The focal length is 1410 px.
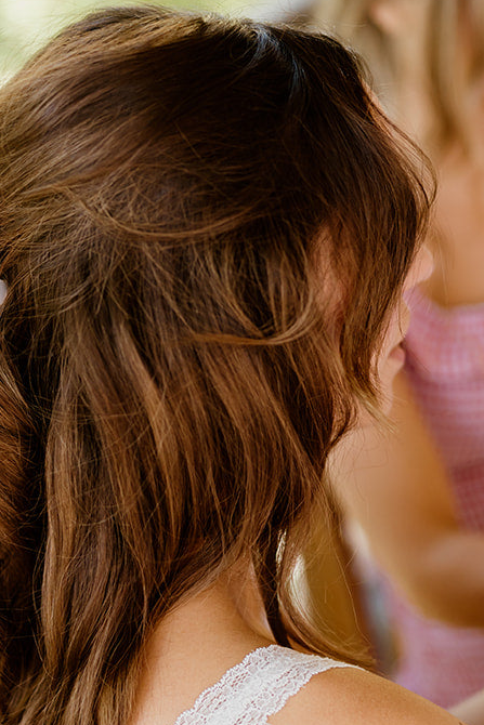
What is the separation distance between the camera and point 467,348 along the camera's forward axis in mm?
1447

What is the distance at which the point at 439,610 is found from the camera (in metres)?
1.39

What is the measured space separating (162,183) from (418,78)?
0.87m

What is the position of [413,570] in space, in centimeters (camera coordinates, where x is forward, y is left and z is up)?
(137, -17, -20)

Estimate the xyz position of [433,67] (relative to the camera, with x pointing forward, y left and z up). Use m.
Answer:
(1.51, -0.20, 0.31)

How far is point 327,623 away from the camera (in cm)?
103

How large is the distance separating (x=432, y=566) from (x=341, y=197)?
665 mm

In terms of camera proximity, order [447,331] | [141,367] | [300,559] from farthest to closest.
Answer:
1. [447,331]
2. [300,559]
3. [141,367]

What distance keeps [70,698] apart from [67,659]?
2 cm

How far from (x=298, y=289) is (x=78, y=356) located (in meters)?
0.12

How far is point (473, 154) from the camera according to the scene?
5.08 feet

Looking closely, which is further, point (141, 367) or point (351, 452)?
point (351, 452)

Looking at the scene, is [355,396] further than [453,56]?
No

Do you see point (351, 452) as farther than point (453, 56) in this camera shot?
No

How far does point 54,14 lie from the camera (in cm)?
93

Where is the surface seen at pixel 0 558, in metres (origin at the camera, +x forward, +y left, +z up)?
(0.79, 0.14, -0.11)

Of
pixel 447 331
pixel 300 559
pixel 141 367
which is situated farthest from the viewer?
pixel 447 331

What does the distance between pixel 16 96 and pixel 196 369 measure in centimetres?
19

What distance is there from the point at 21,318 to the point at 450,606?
749 millimetres

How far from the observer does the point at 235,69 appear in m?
0.77

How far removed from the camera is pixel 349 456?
3.28 ft

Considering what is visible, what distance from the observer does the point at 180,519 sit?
740mm

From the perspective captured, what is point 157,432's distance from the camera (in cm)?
71
